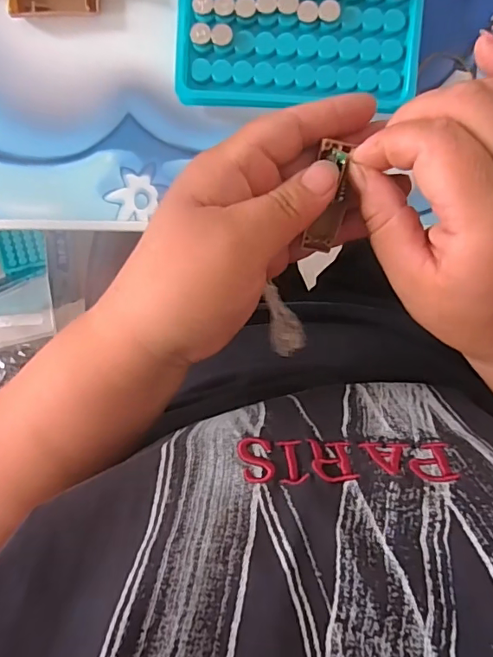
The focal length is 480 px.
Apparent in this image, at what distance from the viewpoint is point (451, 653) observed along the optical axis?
0.16 meters

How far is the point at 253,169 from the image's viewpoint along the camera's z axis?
0.19 meters

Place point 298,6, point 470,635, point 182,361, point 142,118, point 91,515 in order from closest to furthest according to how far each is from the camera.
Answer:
point 470,635 → point 91,515 → point 182,361 → point 298,6 → point 142,118

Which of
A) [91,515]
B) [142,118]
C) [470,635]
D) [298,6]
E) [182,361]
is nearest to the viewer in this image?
[470,635]

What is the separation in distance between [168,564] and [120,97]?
0.25m

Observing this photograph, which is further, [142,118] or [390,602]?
[142,118]

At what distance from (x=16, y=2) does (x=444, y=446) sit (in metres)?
0.32

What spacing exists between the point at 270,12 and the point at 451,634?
0.28m

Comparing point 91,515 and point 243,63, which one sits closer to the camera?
point 91,515

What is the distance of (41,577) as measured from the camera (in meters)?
0.17

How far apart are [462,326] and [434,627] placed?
0.11 m

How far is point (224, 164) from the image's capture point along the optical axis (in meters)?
0.18

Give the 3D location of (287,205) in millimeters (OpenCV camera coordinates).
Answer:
(16, -49, 188)

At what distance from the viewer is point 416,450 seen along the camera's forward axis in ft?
0.68

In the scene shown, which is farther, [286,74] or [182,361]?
[286,74]

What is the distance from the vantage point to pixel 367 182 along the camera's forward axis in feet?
0.65

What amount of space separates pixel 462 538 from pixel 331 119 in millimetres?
168

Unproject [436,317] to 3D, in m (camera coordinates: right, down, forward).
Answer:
(0.080, -0.005, 0.206)

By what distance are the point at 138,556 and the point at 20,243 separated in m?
0.70

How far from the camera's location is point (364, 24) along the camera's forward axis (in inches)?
10.01

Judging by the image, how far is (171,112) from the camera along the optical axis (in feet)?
0.91

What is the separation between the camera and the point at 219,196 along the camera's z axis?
18.4 centimetres

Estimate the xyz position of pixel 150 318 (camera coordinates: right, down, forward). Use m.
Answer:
(-0.037, -0.005, 0.185)
